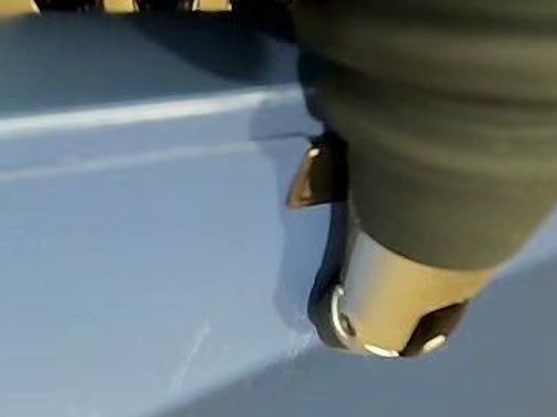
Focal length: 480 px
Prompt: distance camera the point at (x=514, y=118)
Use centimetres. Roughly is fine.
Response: About 6 centimetres.

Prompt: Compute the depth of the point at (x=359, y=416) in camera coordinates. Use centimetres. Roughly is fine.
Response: Roughly 13 centimetres.

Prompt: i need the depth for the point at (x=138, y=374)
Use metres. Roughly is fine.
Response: The depth is 0.09 metres.

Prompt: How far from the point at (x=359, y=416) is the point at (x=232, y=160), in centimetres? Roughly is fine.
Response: That's roughly 8 centimetres.

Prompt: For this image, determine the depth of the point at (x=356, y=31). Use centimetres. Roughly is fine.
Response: About 6 centimetres.

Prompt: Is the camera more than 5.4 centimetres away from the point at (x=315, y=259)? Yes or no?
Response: yes

